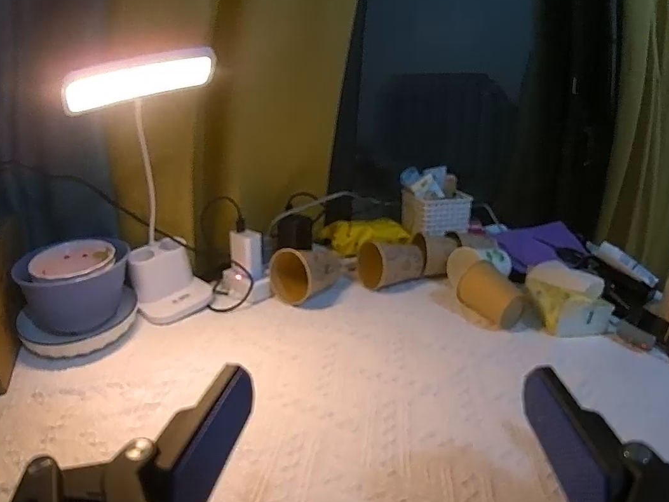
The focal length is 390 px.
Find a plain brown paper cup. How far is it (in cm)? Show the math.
Position in the image: (436, 246)
Edges: (432, 276), (436, 235)
Apparent size = √((436 − 432)² + (276 − 235)²) = 41 px
Actual size ≈ 6.4 cm
Depth = focal length × actual size / apparent size = 390 × 6.4 / 41 = 60.9 cm
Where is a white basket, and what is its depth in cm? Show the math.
Position in the image: (421, 215)
Edges: (402, 211), (470, 214)
Apparent size = √((470 − 402)² + (214 − 211)²) = 68 px
Actual size ≈ 12.0 cm
Depth = focal length × actual size / apparent size = 390 × 12.0 / 68 = 68.8 cm
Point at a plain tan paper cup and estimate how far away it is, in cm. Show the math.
Position in the image: (301, 275)
Edges: (270, 276), (338, 276)
Apparent size = 338 − 270 = 68 px
Actual size ≈ 9.5 cm
Depth = focal length × actual size / apparent size = 390 × 9.5 / 68 = 54.5 cm
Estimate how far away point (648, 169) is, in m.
0.98
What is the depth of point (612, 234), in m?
1.10
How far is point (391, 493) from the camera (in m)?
0.25
